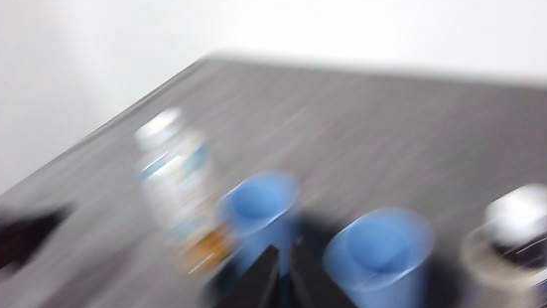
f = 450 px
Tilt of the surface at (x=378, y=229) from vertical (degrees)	15 deg
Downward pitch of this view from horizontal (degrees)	37 deg
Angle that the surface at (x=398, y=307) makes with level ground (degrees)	86 deg
